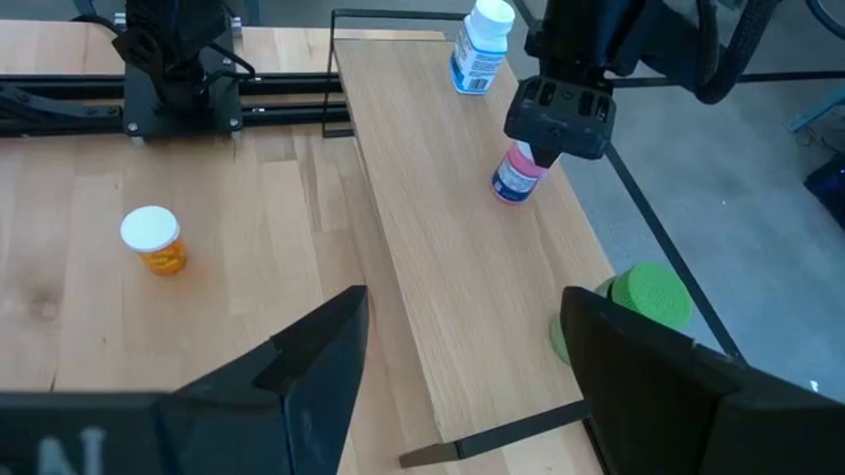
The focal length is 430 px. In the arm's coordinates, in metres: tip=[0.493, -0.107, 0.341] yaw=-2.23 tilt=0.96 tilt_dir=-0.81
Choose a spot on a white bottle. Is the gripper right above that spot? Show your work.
White bottle: pixel (477, 60)
Where the gripper would land: (352, 452)
Gap right in the picture ≈ 0.074 m
Gap up in the picture ≈ 0.323 m
Picture right, in the arm's axes = (cos(yaw), sin(yaw)) = (cos(-2.23), sin(-2.23)) = (-0.612, -0.790)
Picture up, in the arm's axes = (-sin(yaw), cos(yaw)) = (0.790, -0.612)
Move = gap right × picture right + gap up × picture up = 0.074 × (-0.612, -0.790) + 0.323 × (0.790, -0.612) = (0.210, -0.256) m
New position = tip + move = (0.493, -0.107) + (0.210, -0.256) = (0.703, -0.363) m
Distance to move = √(0.210² + (-0.256)²) = 0.331 m
Lined up (within 0.02 m)? 0.331 ≥ 0.02, so no
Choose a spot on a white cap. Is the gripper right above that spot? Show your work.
White cap: pixel (151, 224)
Where the gripper would land: (352, 452)
Gap right in the picture ≈ -0.204 m
Gap up in the picture ≈ 0.171 m
Picture right, in the arm's axes = (cos(yaw), sin(yaw)) = (cos(-2.23), sin(-2.23)) = (-0.612, -0.790)
Picture up, in the arm's axes = (-sin(yaw), cos(yaw)) = (0.790, -0.612)
Move = gap right × picture right + gap up × picture up = -0.204 × (-0.612, -0.790) + 0.171 × (0.790, -0.612) = (0.260, 0.057) m
New position = tip + move = (0.493, -0.107) + (0.260, 0.057) = (0.753, -0.050) m
Distance to move = √(0.260² + 0.057²) = 0.266 m
Lined up (within 0.02 m)? 0.266 ≥ 0.02, so no
